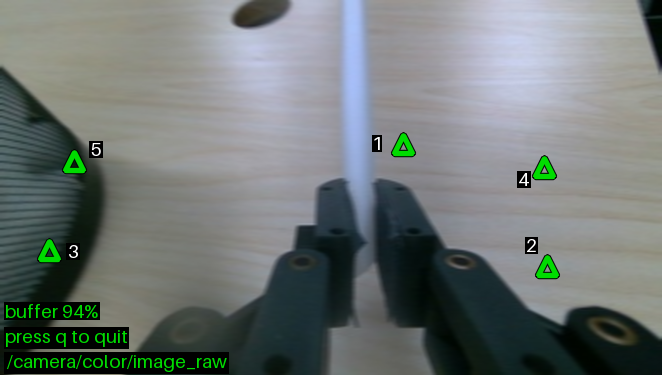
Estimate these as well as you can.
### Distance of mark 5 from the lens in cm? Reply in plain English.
About 17.8 cm from the camera.

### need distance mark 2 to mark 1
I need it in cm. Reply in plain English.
Around 8.3 cm.

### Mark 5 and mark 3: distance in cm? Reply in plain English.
Straight line: 4.9 cm.

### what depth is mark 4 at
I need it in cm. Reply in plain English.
Around 15.4 cm.

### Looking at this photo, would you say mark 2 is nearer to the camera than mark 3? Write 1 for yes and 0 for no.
1

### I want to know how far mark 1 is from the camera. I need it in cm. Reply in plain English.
17.5 cm from the camera.

